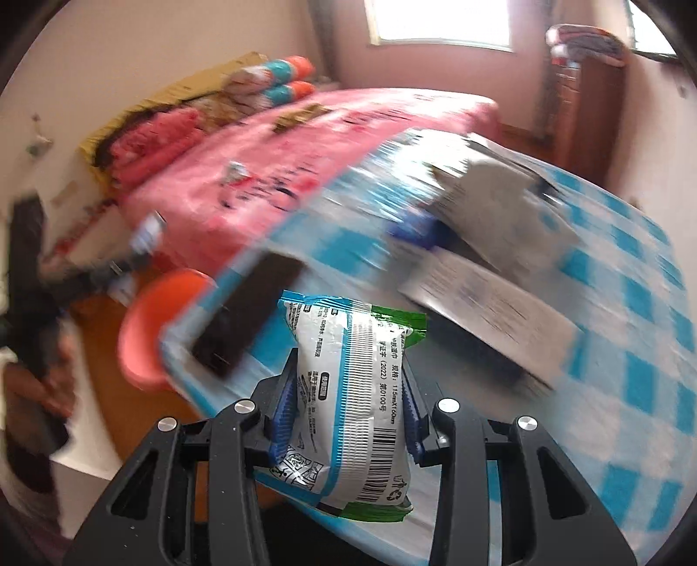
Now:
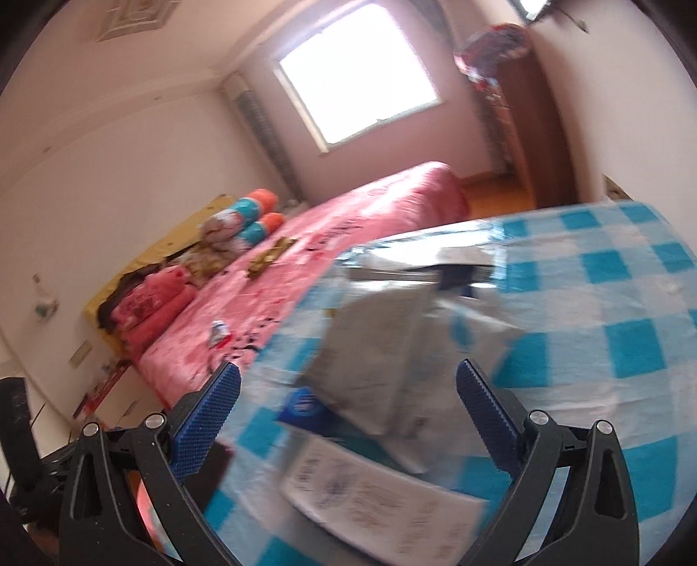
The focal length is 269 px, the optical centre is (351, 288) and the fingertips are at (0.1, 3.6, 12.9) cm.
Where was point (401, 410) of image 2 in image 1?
[502, 254]
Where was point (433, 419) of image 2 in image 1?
[526, 268]
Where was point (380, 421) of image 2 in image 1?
[489, 255]
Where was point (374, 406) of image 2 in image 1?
[488, 243]
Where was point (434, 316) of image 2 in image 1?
[528, 200]
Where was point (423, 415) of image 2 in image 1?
[520, 263]
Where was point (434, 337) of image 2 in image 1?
[529, 214]
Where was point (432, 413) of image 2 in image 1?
[526, 264]
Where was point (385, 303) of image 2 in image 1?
[502, 174]
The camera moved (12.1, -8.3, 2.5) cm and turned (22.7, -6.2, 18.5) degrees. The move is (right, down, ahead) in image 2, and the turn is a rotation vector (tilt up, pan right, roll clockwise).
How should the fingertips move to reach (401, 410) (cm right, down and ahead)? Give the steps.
Same point in image 1: (502, 254)
Lens distortion: too large to triangulate
Depth: about 17.4 cm
Right of the camera: about 3.6 cm
Down from the camera: about 8.7 cm
From the fingertips = (right, down, depth) - fingertips = (3.6, 8.7, 17.4) - (0.1, 3.6, 12.9) = (3.5, 5.1, 4.5) cm
Would the fingertips close on that exact spot? no
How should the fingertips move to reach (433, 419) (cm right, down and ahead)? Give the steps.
Same point in image 1: (526, 268)
Lens distortion: too large to triangulate
Depth: about 16.2 cm
Right of the camera: about 5.6 cm
Down from the camera: about 9.0 cm
From the fingertips = (right, down, depth) - fingertips = (5.6, 9.0, 16.2) - (0.1, 3.6, 12.9) = (5.5, 5.4, 3.3) cm
Would the fingertips close on that exact spot? no
